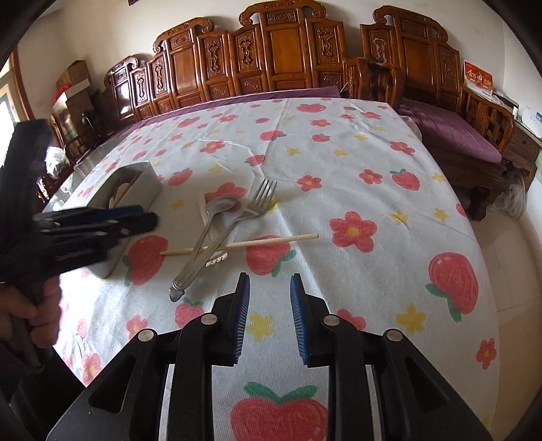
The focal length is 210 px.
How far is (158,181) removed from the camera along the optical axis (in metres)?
0.325

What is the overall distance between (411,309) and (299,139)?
33.5 cm

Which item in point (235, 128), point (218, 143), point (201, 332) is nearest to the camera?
point (201, 332)

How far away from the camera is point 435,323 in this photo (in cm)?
13.7

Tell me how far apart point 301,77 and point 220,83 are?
518 mm

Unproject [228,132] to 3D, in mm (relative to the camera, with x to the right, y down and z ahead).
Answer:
(-96, -223, 444)

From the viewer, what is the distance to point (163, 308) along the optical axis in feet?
0.633

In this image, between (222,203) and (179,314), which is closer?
(179,314)

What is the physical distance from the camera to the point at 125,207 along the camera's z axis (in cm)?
17.6

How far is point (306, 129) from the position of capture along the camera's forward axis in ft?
1.309

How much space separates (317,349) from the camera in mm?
64

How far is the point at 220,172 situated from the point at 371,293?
288 millimetres

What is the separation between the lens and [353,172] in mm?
288

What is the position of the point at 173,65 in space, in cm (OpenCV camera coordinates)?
(-68.9, -116.4, 102.8)

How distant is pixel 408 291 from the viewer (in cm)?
16.5

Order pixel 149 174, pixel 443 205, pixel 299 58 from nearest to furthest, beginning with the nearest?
pixel 443 205
pixel 149 174
pixel 299 58

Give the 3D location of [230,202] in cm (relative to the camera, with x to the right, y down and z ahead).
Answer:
(-5.4, -3.7, 27.9)

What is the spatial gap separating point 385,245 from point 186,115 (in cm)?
75.4

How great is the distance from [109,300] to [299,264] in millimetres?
249

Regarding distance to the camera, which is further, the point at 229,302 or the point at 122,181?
the point at 122,181

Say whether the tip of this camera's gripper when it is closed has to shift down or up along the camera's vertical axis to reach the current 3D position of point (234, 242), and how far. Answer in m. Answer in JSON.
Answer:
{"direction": "up", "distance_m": 0.021}

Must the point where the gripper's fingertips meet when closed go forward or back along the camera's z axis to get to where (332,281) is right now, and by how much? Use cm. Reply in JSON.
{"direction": "forward", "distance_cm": 6.0}

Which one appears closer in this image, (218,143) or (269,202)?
(269,202)

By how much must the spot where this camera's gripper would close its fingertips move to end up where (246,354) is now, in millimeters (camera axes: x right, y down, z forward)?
(-21, 72, 27)

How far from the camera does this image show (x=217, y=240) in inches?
9.32

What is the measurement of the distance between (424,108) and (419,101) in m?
0.162

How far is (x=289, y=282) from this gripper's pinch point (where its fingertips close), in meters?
0.071
